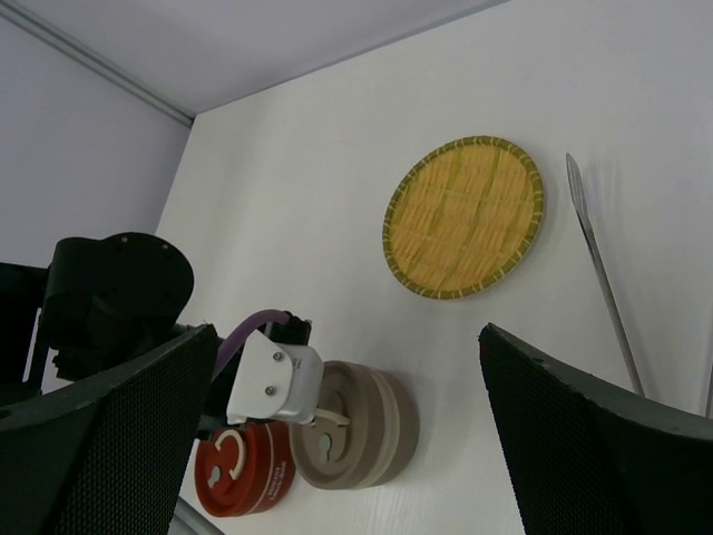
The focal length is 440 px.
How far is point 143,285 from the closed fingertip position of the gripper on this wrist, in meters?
0.150

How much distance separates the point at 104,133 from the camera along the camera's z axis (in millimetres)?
926

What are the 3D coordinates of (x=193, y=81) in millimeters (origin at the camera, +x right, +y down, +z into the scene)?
(-340, -394, 903)

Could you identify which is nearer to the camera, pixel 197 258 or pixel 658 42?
pixel 658 42

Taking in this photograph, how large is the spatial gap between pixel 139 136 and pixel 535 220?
91.7 cm

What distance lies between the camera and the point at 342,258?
1.834ft

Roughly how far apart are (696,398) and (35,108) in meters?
1.085

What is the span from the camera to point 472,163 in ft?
1.506

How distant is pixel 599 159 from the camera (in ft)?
1.274

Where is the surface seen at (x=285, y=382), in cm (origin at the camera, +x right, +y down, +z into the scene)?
(-4.0, 6.3, 24.5)

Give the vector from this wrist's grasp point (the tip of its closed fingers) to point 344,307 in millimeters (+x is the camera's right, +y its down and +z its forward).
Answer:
(-10, 23, 381)

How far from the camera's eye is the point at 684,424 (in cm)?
7.0

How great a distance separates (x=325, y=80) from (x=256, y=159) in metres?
0.181

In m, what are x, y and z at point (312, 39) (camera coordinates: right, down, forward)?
(-0.071, -0.372, 0.697)

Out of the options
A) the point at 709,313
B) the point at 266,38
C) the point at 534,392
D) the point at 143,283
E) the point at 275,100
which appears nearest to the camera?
the point at 534,392

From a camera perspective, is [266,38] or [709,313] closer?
[709,313]

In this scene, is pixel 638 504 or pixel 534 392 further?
pixel 534 392

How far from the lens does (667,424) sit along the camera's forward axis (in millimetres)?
70

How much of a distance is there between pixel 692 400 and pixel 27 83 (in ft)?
3.611

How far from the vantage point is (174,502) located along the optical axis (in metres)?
0.115

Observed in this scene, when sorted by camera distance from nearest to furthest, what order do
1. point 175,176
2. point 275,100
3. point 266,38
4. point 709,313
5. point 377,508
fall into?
point 709,313 → point 377,508 → point 266,38 → point 275,100 → point 175,176

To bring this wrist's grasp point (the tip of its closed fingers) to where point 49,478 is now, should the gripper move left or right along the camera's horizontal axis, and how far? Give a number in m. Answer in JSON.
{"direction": "left", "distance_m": 0.044}

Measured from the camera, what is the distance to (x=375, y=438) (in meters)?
0.380

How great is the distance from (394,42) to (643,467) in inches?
26.27

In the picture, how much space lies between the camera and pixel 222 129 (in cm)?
89.9

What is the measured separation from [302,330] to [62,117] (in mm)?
889

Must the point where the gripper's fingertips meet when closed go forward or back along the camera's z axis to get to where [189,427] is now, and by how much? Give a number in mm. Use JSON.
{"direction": "back", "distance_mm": 25}
